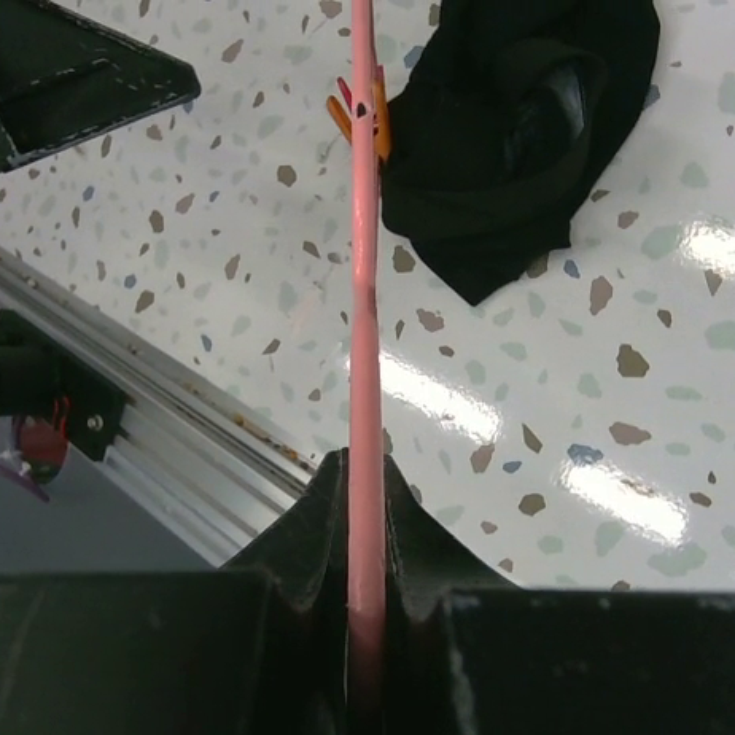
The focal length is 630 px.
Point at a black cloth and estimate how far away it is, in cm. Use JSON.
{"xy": [522, 99], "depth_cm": 31.9}
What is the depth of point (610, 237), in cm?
34.0
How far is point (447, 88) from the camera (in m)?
0.343
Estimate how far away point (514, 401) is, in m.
0.369
